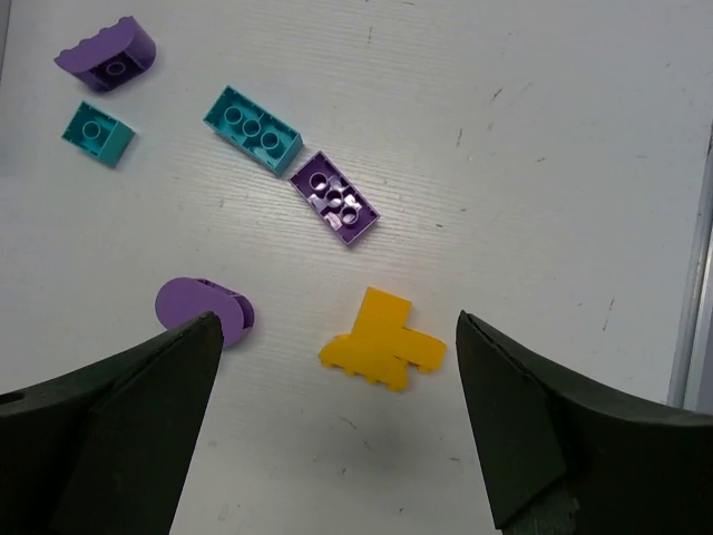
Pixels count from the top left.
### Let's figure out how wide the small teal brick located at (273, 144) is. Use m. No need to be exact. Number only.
0.03

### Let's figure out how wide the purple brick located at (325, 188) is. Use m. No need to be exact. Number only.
0.03

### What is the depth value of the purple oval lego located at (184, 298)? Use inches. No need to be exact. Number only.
12

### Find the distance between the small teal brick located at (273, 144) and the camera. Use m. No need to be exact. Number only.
0.32

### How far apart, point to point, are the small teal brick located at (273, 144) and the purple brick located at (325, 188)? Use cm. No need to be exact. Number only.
5

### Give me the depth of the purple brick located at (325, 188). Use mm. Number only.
308

